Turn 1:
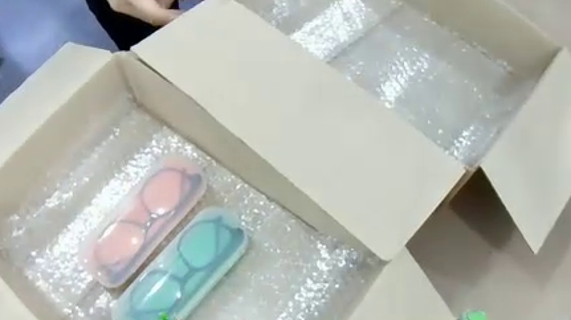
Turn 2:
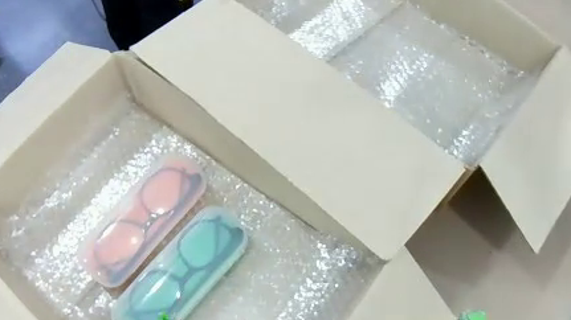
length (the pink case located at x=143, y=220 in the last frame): 16 centimetres.
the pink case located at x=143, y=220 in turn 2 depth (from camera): 51 centimetres.
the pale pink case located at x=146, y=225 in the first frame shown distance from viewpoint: 51 centimetres.
